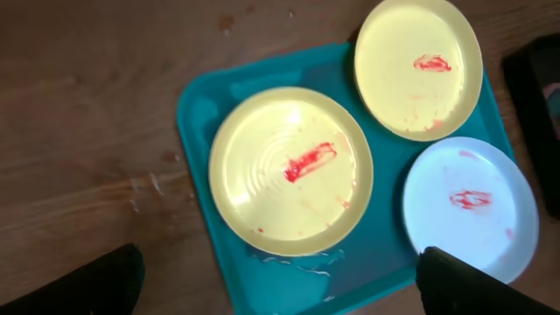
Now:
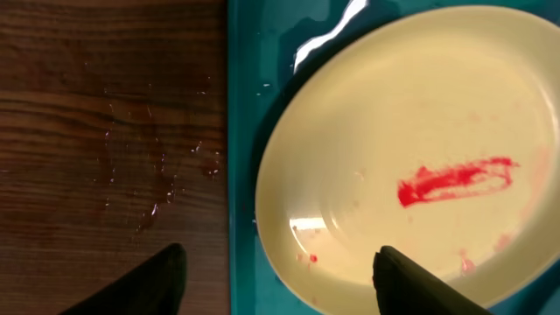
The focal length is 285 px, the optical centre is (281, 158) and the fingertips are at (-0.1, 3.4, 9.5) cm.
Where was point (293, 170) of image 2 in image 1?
[227, 181]
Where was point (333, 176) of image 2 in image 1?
[249, 178]
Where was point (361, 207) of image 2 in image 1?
[271, 190]
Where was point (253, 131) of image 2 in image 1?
[203, 172]
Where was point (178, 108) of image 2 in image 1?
[165, 173]
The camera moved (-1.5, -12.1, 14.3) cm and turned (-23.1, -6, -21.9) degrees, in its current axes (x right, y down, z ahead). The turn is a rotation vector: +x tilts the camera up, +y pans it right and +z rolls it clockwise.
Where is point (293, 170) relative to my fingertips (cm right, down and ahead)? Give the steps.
Same point in image 1: (227, 181)
Lens distortion: small
With the camera's turn undone = (227, 181) rotated by (23.1, 6, 21.9) degrees = (273, 48)
Shift in y = 48 - 170 = -122 px
Pixels from centre = 48 - 158 = -110 px
Depth = (focal length × move down - pixels from centre × move ahead) / shift = (285 × (-12.1) - (-110) × 14.3) / (-122) = (-3448.5 - (-1573)) / (-122) = -1875.5 / (-122) = 15.4 cm
Right of the camera = (x - centre x) × depth / focal length = (293 - 281) × 15.4 / 285 = 0.6 cm
Down from the camera = (y - centre y) × depth / focal length = (170 - 158) × 15.4 / 285 = 0.6 cm
From the fingertips = (right, down, depth) - fingertips = (0.6, 0.6, 15.4) - (-0.1, 3.4, 9.5) = (0.7, -2.8, 5.9) cm
Between the fingers? no
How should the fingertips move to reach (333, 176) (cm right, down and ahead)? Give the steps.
Same point in image 1: (249, 178)
Lens distortion: small
With the camera's turn undone = (249, 178) rotated by (23.1, 6, 21.9) degrees = (295, 54)
Shift in y = 54 - 176 = -122 px
Pixels from centre = 54 - 158 = -104 px
Depth = (focal length × move down - pixels from centre × move ahead) / shift = (285 × (-12.1) - (-104) × 14.3) / (-122) = (-3448.5 - (-1487.2)) / (-122) = -1961.3 / (-122) = 16.1 cm
Right of the camera = (x - centre x) × depth / focal length = (333 - 281) × 16.1 / 285 = 2.9 cm
Down from the camera = (y - centre y) × depth / focal length = (176 - 158) × 16.1 / 285 = 1.0 cm
From the fingertips = (right, down, depth) - fingertips = (2.9, 1.0, 16.1) - (-0.1, 3.4, 9.5) = (3.0, -2.4, 6.6) cm
Between the fingers? no
